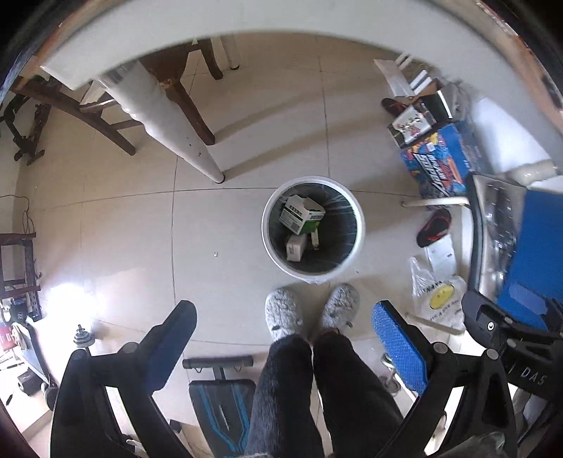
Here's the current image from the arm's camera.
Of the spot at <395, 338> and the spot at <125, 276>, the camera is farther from the spot at <125, 276>.
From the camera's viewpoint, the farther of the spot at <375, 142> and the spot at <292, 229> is the spot at <375, 142>.
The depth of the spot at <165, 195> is 75.9cm.
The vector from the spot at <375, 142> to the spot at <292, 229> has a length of 55.8cm.
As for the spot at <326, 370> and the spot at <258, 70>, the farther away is the spot at <258, 70>.
